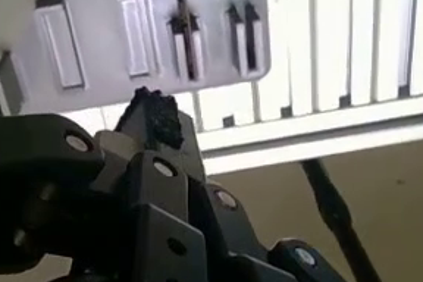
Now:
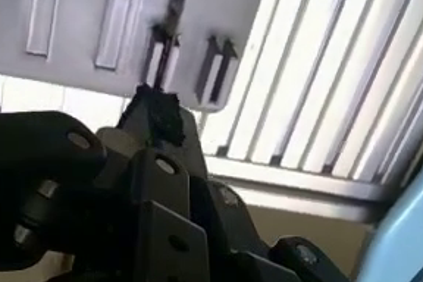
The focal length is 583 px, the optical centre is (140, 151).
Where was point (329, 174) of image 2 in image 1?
[407, 95]
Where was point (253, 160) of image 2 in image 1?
[321, 109]
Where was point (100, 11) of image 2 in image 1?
[116, 24]
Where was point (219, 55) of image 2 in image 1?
[241, 23]
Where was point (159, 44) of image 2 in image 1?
[178, 35]
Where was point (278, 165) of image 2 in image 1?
[349, 105]
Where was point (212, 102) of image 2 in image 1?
[252, 69]
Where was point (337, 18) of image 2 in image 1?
out of view
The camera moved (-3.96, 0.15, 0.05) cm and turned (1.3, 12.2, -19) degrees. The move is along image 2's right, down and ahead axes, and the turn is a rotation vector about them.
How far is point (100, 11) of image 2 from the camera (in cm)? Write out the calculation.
Match in image 1: (116, 24)
Lens distortion: small
Corrected for the turn = (116, 24) rotated by (-1.3, -12.2, 19) degrees = (33, 13)
Disparity in x = 33 − 100 = -67 px
Pixels from centre = 33 − 140 = -107 px
Depth = (focal length × move right − pixels from centre × move ahead) / disparity = (583 × (-3.96) − (-107) × 0.05) / (-67) = (-2308.68 − (-5.35)) / (-67) = -2303.33 / (-67) = 34.4 cm
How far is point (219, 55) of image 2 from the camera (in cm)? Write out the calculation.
Match in image 1: (241, 23)
Lens distortion: small
Corrected for the turn = (241, 23) rotated by (-1.3, -12.2, 19) degrees = (151, 58)
Disparity in x = 151 − 219 = -68 px
Pixels from centre = 151 − 140 = 11 px
Depth = (focal length × move right − pixels from centre × move ahead) / disparity = (583 × (-3.96) − 11 × 0.05) / (-68) = (-2308.68 − 0.55) / (-68) = -2309.23 / (-68) = 34.0 cm
